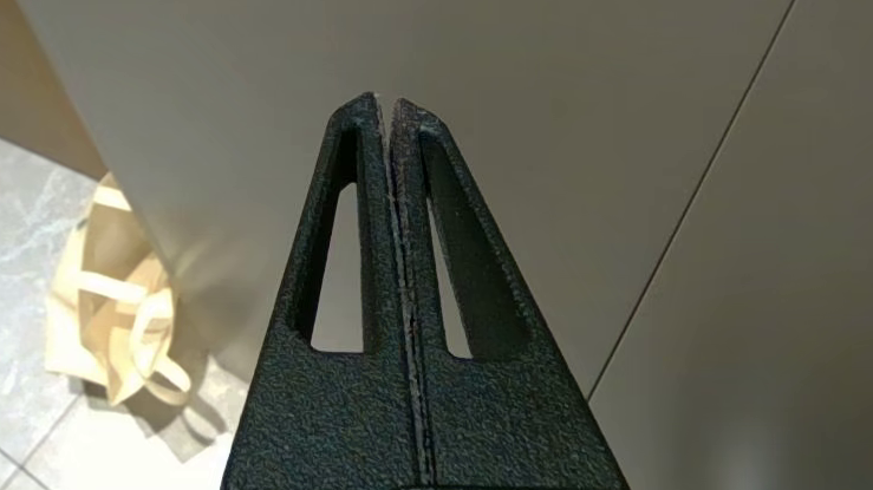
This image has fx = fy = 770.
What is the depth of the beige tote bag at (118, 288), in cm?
105.0
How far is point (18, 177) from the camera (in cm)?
133.6
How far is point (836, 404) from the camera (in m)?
0.390
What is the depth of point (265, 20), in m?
0.442
